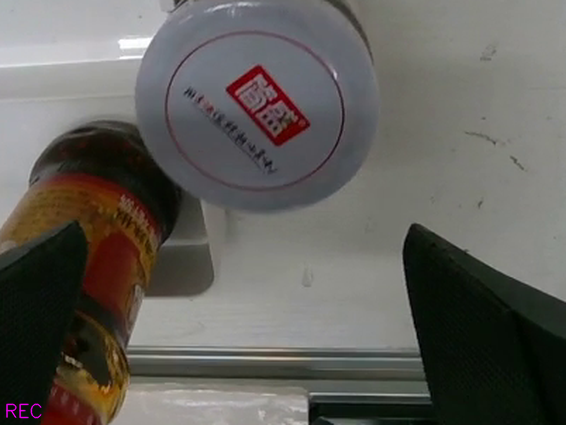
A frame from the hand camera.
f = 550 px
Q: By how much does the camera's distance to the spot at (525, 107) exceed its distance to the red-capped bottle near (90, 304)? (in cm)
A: ~6.1 centimetres
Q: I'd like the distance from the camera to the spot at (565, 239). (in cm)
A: ~27.4 centimetres
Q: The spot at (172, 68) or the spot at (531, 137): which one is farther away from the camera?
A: the spot at (531, 137)
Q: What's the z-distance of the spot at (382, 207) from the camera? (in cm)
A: ~26.7 centimetres
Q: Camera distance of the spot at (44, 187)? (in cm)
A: ~20.5 centimetres
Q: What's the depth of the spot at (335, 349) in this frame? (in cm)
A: ~33.4 centimetres
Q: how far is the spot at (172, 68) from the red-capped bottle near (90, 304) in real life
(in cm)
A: ~8.2 centimetres
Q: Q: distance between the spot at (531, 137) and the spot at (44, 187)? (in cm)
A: ~20.2 centimetres
